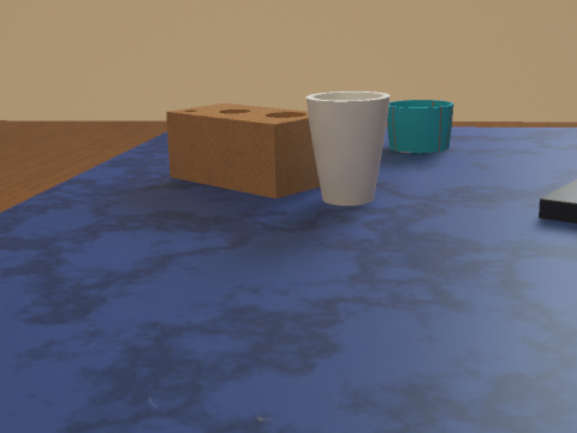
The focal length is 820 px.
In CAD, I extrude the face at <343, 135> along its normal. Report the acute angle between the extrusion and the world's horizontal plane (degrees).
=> 8
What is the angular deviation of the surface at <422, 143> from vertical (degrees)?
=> 5
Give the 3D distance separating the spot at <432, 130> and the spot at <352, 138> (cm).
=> 22
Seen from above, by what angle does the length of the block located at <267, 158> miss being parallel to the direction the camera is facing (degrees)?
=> 46
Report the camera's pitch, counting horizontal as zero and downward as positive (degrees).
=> 15
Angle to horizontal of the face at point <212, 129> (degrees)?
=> 90
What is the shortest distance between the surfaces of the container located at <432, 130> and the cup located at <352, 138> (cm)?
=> 16
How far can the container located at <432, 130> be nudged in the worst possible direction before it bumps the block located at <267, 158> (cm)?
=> 14
